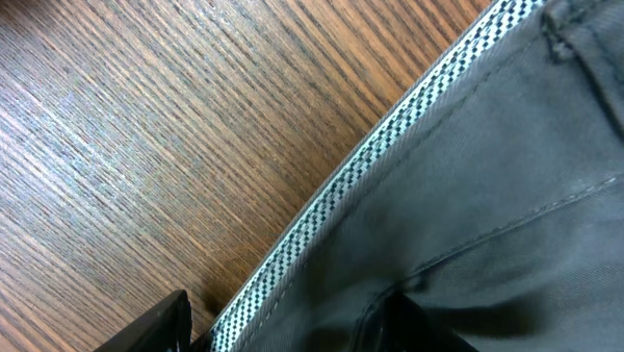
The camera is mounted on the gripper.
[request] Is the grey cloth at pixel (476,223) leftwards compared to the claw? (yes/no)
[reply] no
